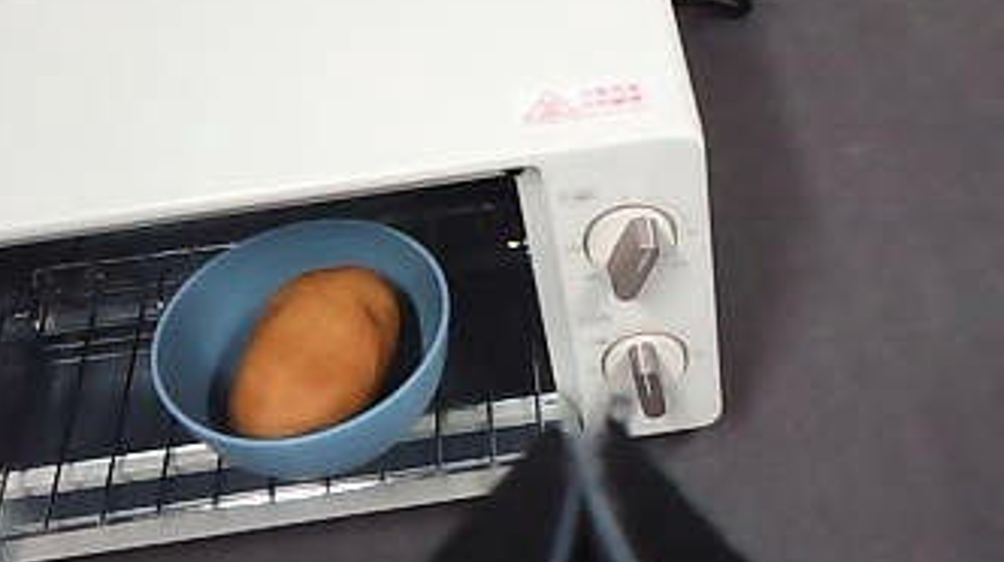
**Quick check: width of the potato (mm)? Reply in plain English.**
The true width of the potato is 61 mm.

**depth from camera for the potato
Measure in mm. Reply in plain English.**
Measured from the camera, the potato is 547 mm away.

